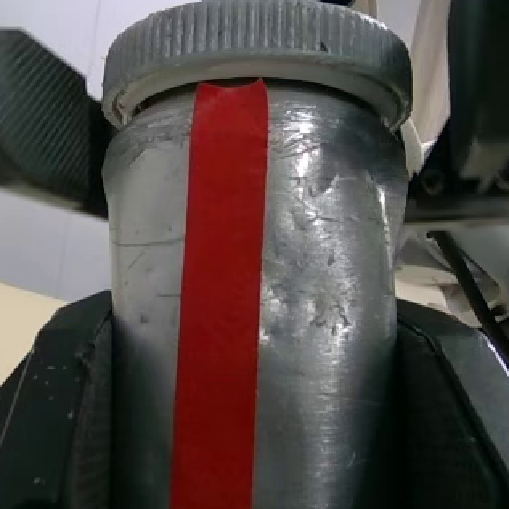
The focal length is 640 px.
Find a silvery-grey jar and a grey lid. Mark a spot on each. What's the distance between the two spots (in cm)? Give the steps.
Silvery-grey jar: pixel (329, 418), depth ~ 7.4 cm
Grey lid: pixel (257, 45), depth ~ 8.3 cm
Offset across the image ~ 4.7 cm
Depth offset = 8.3 - 7.4 = 0.9 cm
Total distance = sqrt(offset across the image**2 + depth offset**2) = sqrt(4.7**2 + 0.9**2) = 4.8 cm
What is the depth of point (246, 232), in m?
0.08
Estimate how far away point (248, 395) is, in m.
0.07
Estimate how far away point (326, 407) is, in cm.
7.5
